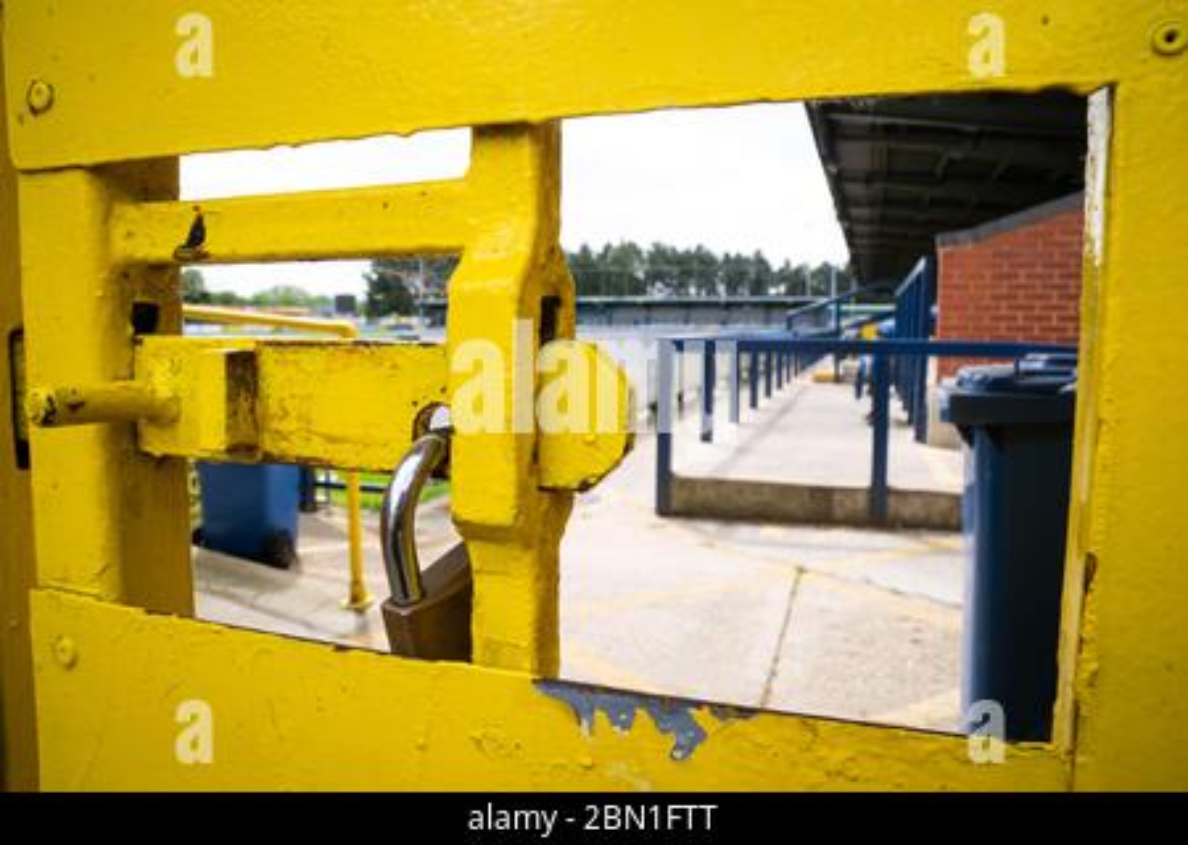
1. How far away does the yellow pipe near [352, 476] sit from the point where this was shot (metres)? Answer in a sentence.
Along the camera's viewing axis, the yellow pipe near [352, 476] is 3.90 m out.
2. What's the spatial distance between the blue waste bin near [1015, 532] and the yellow pipe near [352, 476] (metres)? Answer in a sentence.
Taking depth into account, the blue waste bin near [1015, 532] and the yellow pipe near [352, 476] are 2.56 m apart.
